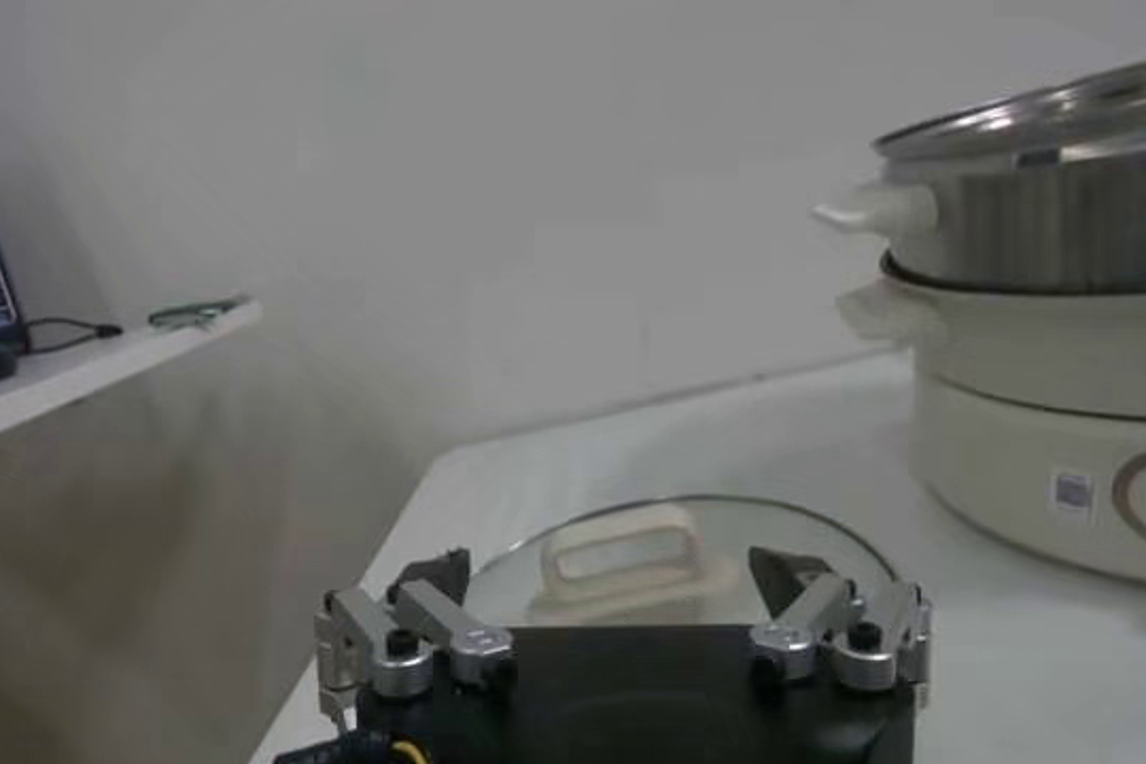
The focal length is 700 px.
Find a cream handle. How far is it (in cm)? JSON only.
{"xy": [892, 211], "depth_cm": 35.1}
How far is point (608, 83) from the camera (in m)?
0.642
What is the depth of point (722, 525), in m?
0.474
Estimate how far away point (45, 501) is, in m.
0.818
